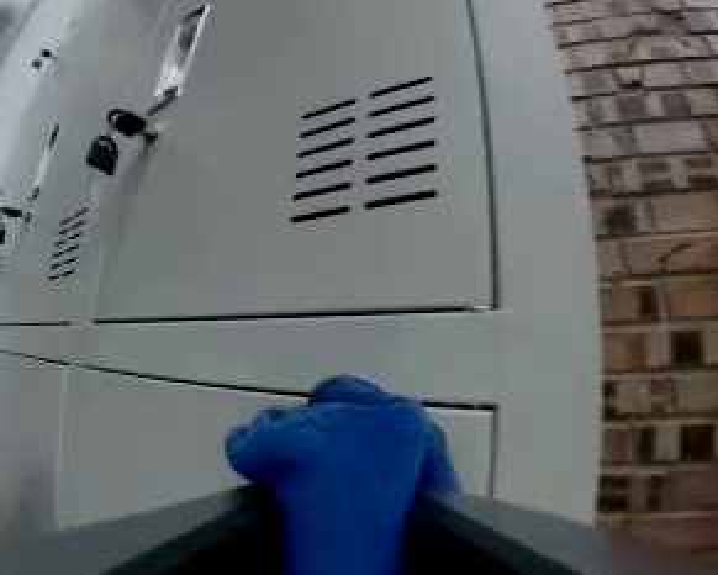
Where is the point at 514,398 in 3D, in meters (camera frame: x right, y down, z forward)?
(0.050, 0.035, 0.111)

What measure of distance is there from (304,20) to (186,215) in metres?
0.140

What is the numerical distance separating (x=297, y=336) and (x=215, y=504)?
0.080 metres

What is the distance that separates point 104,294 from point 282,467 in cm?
21.7

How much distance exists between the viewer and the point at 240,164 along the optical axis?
19.2cm

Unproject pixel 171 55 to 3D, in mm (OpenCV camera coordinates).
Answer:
(-160, -204, 274)

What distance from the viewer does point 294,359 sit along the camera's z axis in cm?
14.8

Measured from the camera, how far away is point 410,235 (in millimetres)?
140

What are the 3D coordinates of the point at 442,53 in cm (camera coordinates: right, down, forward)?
(3.9, -10.6, 15.3)

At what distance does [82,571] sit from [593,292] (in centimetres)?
14.4

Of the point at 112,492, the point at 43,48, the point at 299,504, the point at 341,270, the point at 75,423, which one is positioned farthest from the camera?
the point at 43,48

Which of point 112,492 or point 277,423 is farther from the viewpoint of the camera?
point 112,492

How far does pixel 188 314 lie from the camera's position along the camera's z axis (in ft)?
0.598

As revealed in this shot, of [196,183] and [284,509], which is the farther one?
[196,183]

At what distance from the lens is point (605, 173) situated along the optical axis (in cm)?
11.8

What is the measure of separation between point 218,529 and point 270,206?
0.141 meters

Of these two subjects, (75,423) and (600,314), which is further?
(75,423)

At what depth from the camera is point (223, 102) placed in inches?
8.48

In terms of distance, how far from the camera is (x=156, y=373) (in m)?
0.185

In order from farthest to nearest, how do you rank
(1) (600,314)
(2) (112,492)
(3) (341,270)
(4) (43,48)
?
(4) (43,48)
(2) (112,492)
(3) (341,270)
(1) (600,314)

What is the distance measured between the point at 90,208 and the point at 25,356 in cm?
17.3

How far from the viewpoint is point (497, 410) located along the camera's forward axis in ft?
0.368

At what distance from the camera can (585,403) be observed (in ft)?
0.332
